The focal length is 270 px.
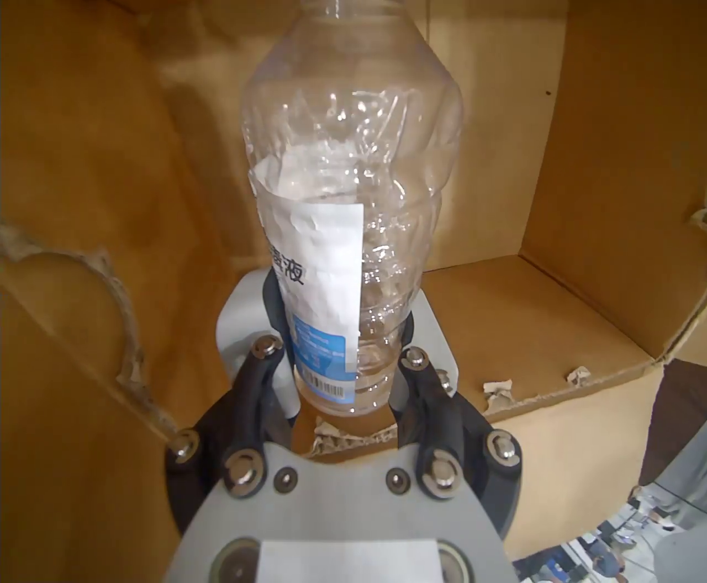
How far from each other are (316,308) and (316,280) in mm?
11

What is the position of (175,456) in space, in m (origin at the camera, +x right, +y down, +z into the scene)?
(-0.045, 0.043, 0.068)

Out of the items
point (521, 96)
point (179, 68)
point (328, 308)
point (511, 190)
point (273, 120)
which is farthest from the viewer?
point (511, 190)

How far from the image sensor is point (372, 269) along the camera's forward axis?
0.262ft

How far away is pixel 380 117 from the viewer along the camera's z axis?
61mm

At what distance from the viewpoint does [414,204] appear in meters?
0.07

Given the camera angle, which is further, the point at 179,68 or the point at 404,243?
the point at 179,68

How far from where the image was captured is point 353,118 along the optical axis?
0.06 metres

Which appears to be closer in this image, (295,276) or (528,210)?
(295,276)

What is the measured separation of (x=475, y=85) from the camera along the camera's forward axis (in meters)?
0.19

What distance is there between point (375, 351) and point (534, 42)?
25.7cm

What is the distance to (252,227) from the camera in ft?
0.75

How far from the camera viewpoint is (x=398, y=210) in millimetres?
71

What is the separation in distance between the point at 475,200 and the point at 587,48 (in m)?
0.13

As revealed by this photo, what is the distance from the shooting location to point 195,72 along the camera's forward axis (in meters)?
0.17

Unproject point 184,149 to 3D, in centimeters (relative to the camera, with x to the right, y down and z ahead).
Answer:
(-11.8, -10.7, 18.9)

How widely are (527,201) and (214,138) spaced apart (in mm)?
281

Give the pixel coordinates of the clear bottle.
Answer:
[353, 165]
